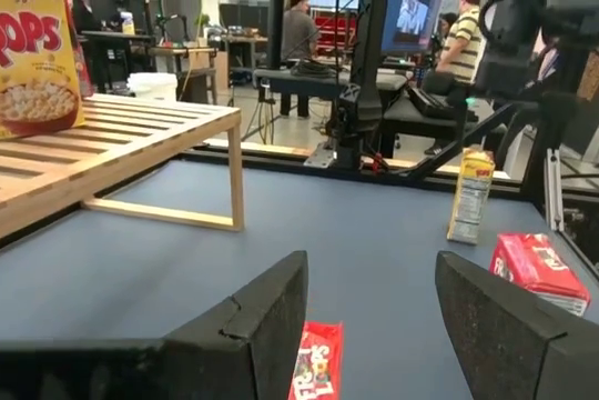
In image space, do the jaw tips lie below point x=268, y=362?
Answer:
Nope
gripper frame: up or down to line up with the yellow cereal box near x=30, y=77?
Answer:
Up
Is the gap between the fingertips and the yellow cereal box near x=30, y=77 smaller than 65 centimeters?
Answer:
Yep
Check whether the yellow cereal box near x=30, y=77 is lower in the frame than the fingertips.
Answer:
Nope
